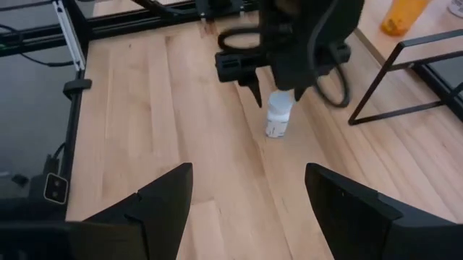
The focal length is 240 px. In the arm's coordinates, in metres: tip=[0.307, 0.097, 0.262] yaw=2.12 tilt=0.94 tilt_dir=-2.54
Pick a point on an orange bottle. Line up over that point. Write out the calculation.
Orange bottle: at (399, 14)
Spot straight below the gripper: (250, 247)
Offset right in the image ≈ 0.220 m
Offset up in the image ≈ 0.272 m
Image right, in the arm's axes = (cos(yaw), sin(yaw)) = (cos(2.12), sin(2.12)) = (-0.522, 0.853)
Image up, in the arm's axes = (-sin(yaw), cos(yaw)) = (-0.853, -0.522)
Move = offset right × image right + offset up × image up = 0.220 × (-0.522, 0.853) + 0.272 × (-0.853, -0.522) = (-0.347, 0.046) m
Target = tip + move = (0.307, 0.097) + (-0.347, 0.046) = (-0.040, 0.143) m
Distance to move = √((-0.347)² + 0.046²) = 0.350 m
Lined up before the move (within 0.02 m)? 0.350 ≥ 0.02, so no
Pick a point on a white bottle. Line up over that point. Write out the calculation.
White bottle: at (282, 100)
Spot straight below the gripper: (250, 247)
Offset right in the image ≈ 0.059 m
Offset up in the image ≈ 0.201 m
Image right, in the arm's axes = (cos(yaw), sin(yaw)) = (cos(2.12), sin(2.12)) = (-0.522, 0.853)
Image up, in the arm's axes = (-sin(yaw), cos(yaw)) = (-0.853, -0.522)
Move = offset right × image right + offset up × image up = 0.059 × (-0.522, 0.853) + 0.201 × (-0.853, -0.522) = (-0.202, -0.055) m
Target = tip + move = (0.307, 0.097) + (-0.202, -0.055) = (0.105, 0.042) m
Distance to move = √((-0.202)² + (-0.055)²) = 0.209 m
Lined up before the move (within 0.02 m)? 0.209 ≥ 0.02, so no
